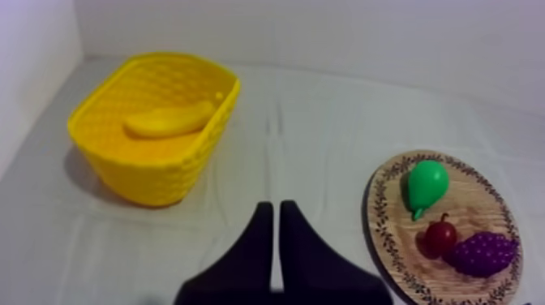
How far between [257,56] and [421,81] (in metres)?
0.414

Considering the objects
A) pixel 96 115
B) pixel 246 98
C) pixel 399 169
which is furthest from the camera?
pixel 246 98

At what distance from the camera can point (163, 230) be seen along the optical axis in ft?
1.303

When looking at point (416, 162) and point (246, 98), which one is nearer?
point (416, 162)

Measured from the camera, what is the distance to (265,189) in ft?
1.540

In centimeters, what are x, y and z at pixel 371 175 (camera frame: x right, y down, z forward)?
(16.8, 3.5, 51.4)

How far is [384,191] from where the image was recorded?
1.573 feet

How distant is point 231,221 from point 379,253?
0.211 meters

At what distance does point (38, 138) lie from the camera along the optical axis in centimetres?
46.4

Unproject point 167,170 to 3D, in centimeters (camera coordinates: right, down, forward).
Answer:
(-11.6, 1.7, 33.5)

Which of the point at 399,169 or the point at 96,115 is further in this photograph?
the point at 399,169

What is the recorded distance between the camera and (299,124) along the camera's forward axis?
1.889ft

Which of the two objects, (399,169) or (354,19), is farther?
(354,19)

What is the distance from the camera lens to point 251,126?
1.829 feet

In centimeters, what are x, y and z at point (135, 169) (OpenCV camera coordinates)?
(-14.9, 1.5, 32.2)

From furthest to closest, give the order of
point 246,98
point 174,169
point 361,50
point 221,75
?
point 361,50, point 246,98, point 221,75, point 174,169

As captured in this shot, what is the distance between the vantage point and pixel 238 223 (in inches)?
16.62

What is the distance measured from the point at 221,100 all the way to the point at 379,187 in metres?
0.287

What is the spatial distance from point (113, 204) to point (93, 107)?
0.464 feet

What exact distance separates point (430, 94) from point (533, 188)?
36.1 centimetres

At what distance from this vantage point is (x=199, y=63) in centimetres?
46.8

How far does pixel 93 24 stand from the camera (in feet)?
1.938

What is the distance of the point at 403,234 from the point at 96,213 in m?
0.452
